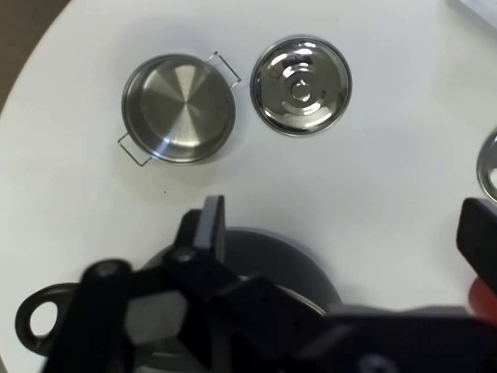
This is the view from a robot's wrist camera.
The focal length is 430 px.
**Question:** How much jaw opening does the pot require?
a. 21.8 cm b. 10.8 cm
**Answer:** b

